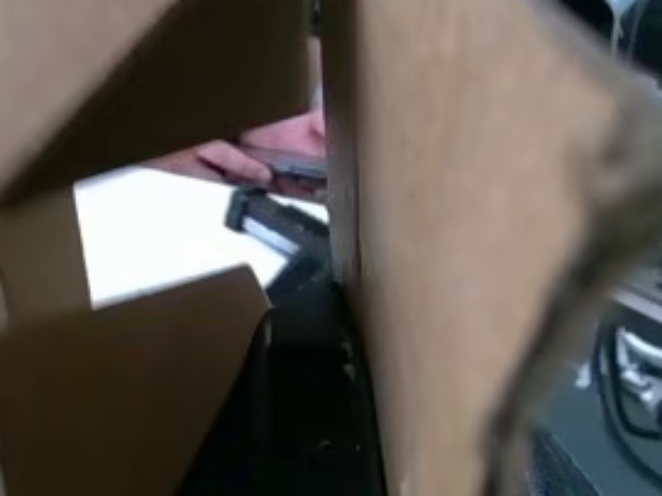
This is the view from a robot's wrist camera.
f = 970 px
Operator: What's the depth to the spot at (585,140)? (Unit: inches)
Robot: 2.3 inches
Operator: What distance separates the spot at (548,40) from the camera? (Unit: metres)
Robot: 0.066 metres
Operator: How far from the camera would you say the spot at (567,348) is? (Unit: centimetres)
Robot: 6.6 centimetres
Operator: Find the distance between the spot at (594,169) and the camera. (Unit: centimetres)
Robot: 5.8 centimetres
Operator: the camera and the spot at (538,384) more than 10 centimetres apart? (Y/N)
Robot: N
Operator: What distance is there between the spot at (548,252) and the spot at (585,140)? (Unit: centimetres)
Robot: 0.8 centimetres
